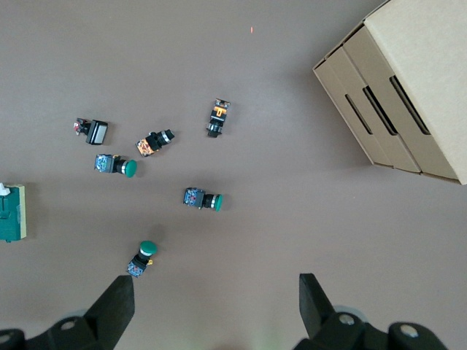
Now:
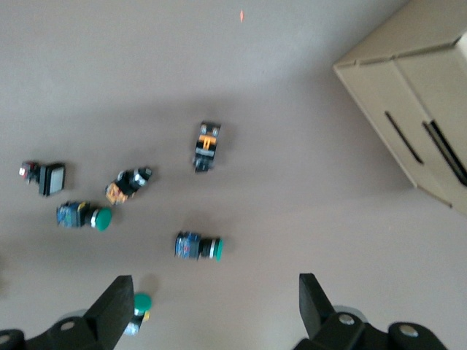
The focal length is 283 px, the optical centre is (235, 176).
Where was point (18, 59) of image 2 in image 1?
[92, 44]
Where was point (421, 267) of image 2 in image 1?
[380, 235]
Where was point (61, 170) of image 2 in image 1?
[105, 127]
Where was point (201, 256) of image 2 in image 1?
[203, 207]
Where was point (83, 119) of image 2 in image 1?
[129, 90]
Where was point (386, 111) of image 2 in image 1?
[345, 95]
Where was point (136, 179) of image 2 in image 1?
[163, 136]
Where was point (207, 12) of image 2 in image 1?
[229, 25]
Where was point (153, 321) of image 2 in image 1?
[154, 270]
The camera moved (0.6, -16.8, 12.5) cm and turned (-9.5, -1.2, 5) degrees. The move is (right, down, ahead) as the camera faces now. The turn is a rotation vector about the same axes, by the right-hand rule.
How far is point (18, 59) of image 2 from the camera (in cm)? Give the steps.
In image 1: (92, 44)
Lens distortion: small
Corrected for the turn = (92, 44) rotated by (9.5, 1.2, -5) degrees = (72, -2)
Shift in y = -2 - 59 = -61 px
Pixels from centre = -2 - 176 = -178 px
Depth = (focal length * move down - pixels from centre * move ahead) / shift = (283 * (-16.8) - (-178) * 12.5) / (-61) = (-4754.4 - (-2225)) / (-61) = -2529.4 / (-61) = 41.5 cm
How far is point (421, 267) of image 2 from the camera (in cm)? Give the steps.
In image 1: (380, 235)
Lens distortion: small
Corrected for the turn = (380, 235) rotated by (9.5, 1.2, -5) degrees = (388, 175)
Shift in y = 175 - 267 = -92 px
Pixels from centre = 175 - 176 = -1 px
Depth = (focal length * move down - pixels from centre * move ahead) / shift = (283 * (-16.8) - (-1) * 12.5) / (-92) = (-4754.4 - (-12.5)) / (-92) = -4741.9 / (-92) = 51.5 cm
